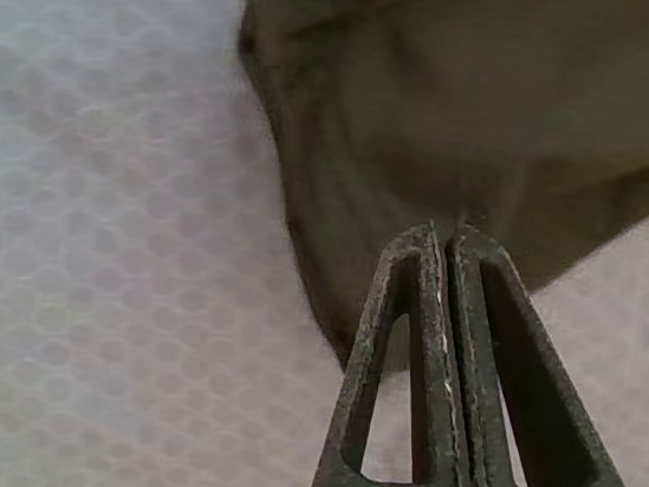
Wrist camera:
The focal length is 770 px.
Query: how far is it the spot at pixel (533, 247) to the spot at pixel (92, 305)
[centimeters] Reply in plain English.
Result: distance from the spot at pixel (533, 247) to the spot at pixel (92, 305) is roughly 10.1 centimeters
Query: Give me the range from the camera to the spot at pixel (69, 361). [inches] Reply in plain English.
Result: The estimated depth of the spot at pixel (69, 361) from the camera is 7.3 inches.
